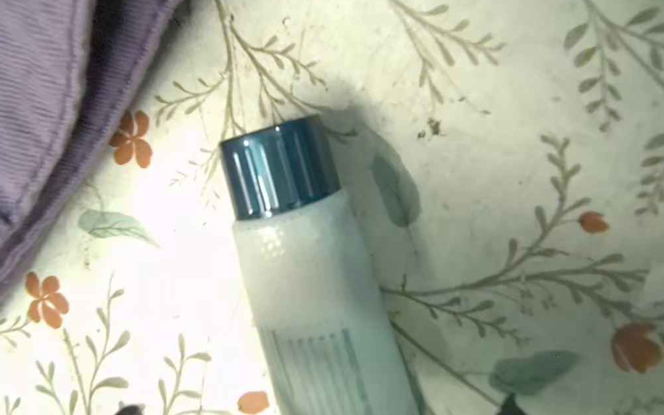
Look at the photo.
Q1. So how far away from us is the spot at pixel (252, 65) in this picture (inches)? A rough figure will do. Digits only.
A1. 5

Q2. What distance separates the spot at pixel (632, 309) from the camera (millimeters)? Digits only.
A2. 117

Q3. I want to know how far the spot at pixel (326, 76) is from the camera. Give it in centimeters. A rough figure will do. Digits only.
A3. 12

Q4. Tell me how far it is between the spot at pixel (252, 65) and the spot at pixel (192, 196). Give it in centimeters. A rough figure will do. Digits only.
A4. 4

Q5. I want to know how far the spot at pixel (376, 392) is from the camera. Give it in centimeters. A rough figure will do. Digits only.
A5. 11

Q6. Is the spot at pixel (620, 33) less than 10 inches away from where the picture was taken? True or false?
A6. true

